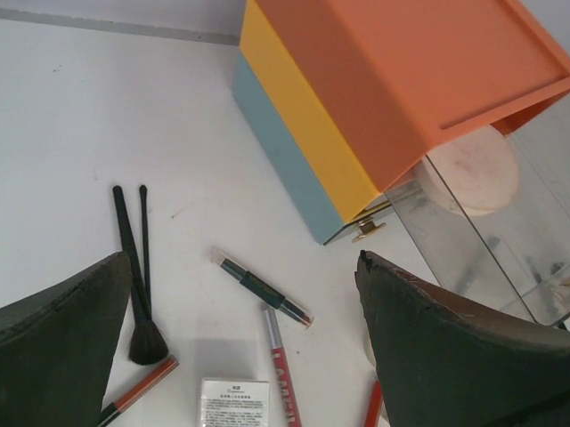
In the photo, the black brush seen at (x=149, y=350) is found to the left of the gripper.
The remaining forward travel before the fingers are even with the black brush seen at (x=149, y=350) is 49 millimetres.
